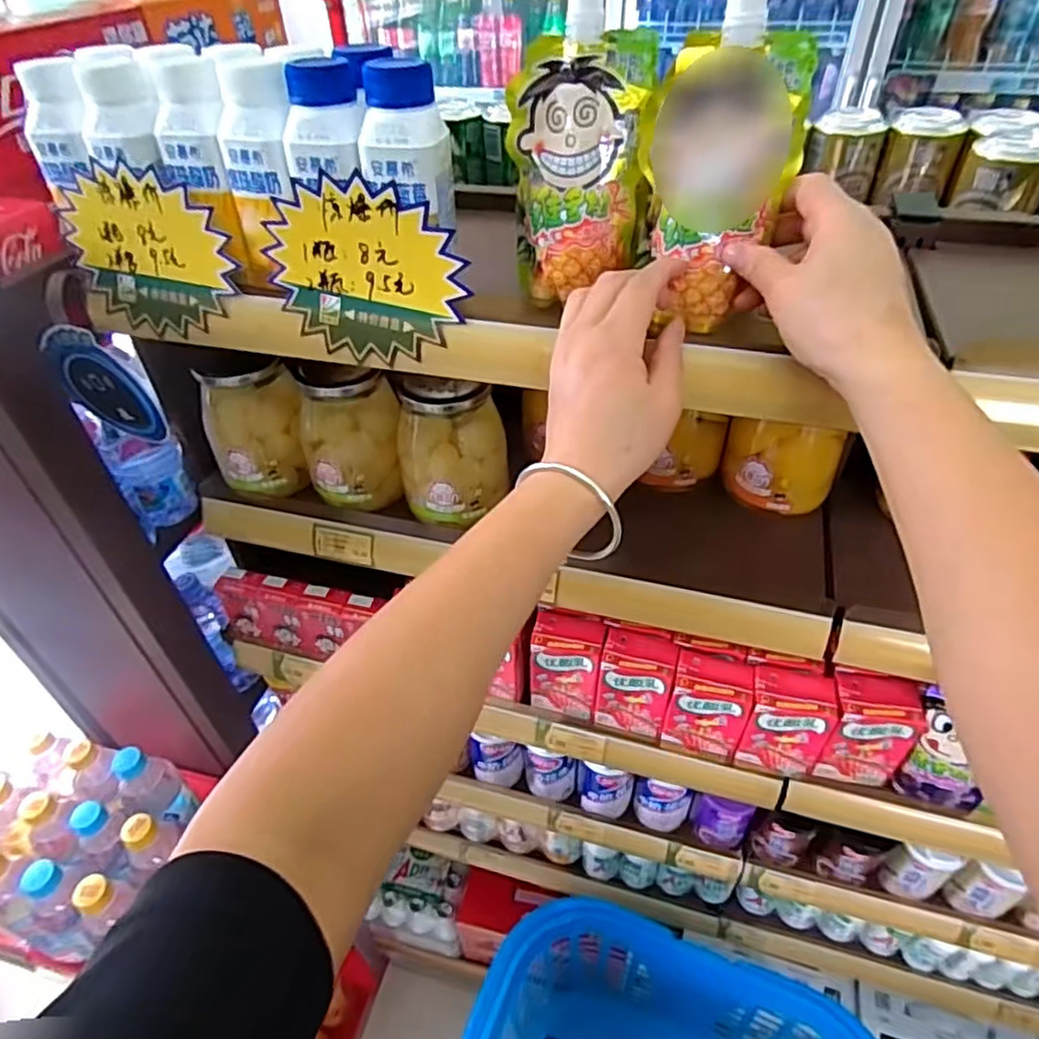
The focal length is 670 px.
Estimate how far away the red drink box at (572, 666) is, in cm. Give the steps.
Edge pixels: (571, 613), (556, 714)
True size ≈ 10.0 cm
Size in the image = √((571 - 556)² + (714 - 613)²) = 102 px
Depth = focal length · true size / size in the image = 670 · 10.0 / 102 = 65.7 cm
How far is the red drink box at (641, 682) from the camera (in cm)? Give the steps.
Edge pixels: (646, 629), (626, 735)
True size ≈ 10.2 cm
Size in the image = √((646 - 626)² + (735 - 629)²) = 108 px
Depth = focal length · true size / size in the image = 670 · 10.2 / 108 = 63.3 cm
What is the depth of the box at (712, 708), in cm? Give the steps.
Edge pixels: (722, 645), (698, 755)
True size ≈ 10.4 cm
Size in the image = √((722 - 698)² + (755 - 645)²) = 113 px
Depth = focal length · true size / size in the image = 670 · 10.4 / 113 = 61.7 cm
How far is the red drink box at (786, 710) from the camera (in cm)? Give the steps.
Edge pixels: (802, 666), (778, 776)
True size ≈ 10.0 cm
Size in the image = √((802 - 778)² + (776 - 666)²) = 113 px
Depth = focal length · true size / size in the image = 670 · 10.0 / 113 = 59.3 cm
